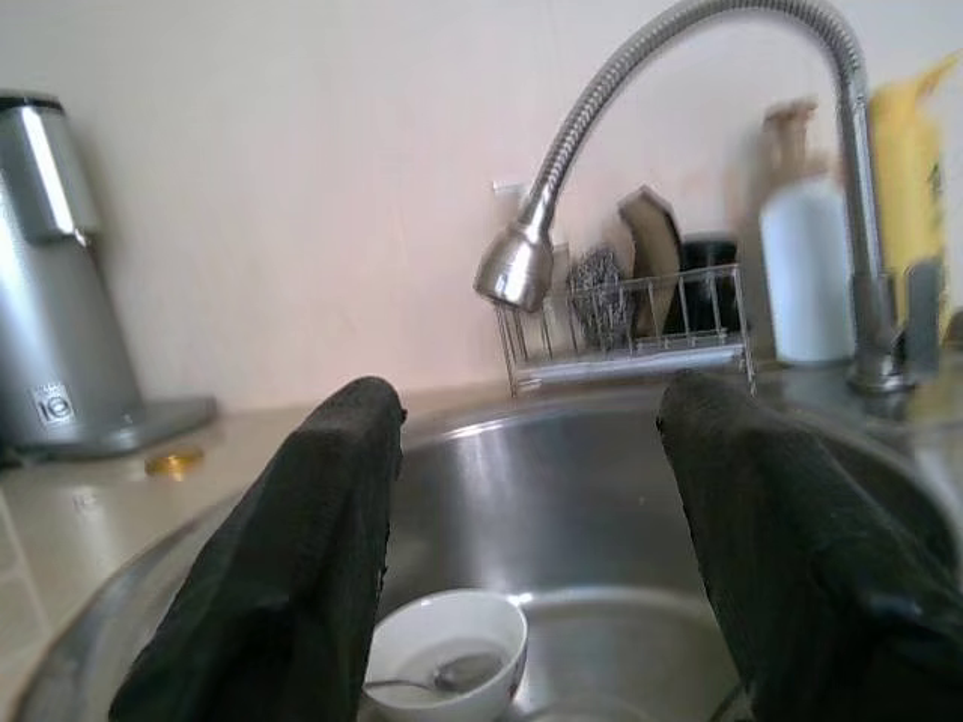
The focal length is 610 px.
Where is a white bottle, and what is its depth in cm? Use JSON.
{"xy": [807, 259], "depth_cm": 43.8}
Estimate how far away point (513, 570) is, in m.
0.490
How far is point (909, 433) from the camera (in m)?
0.329
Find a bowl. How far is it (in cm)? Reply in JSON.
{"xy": [443, 627], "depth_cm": 45.4}
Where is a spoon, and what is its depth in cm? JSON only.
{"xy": [467, 673], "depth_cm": 42.0}
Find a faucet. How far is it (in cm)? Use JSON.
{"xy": [513, 277], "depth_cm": 33.5}
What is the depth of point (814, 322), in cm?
44.4
